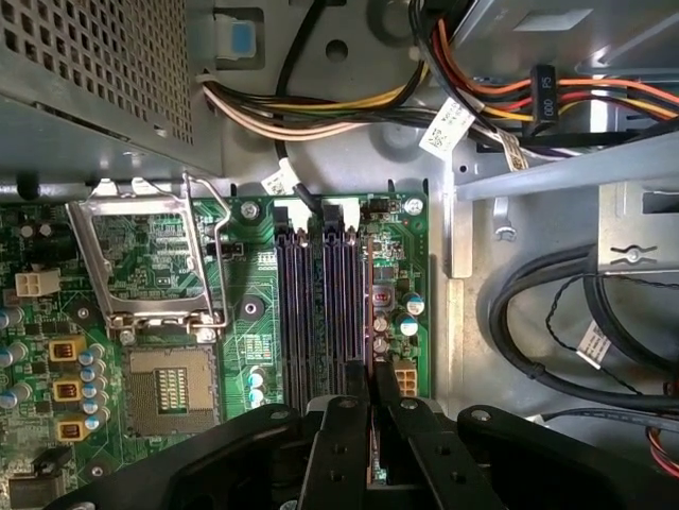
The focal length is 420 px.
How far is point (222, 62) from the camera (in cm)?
18.6
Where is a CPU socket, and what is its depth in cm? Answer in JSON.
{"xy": [170, 387], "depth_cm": 19.0}
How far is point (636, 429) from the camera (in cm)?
20.5
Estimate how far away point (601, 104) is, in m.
0.187
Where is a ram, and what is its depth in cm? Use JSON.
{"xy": [367, 307], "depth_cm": 18.3}
